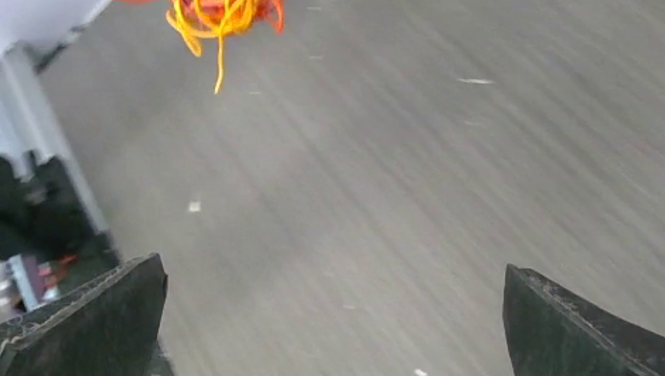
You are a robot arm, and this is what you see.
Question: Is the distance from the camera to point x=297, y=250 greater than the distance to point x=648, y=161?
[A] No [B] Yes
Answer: B

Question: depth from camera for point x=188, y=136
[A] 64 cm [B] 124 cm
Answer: A

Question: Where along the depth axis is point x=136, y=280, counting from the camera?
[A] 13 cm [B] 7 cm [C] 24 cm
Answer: A

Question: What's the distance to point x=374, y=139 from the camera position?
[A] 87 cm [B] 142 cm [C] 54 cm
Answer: C

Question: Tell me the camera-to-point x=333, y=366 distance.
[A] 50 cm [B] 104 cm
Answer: A

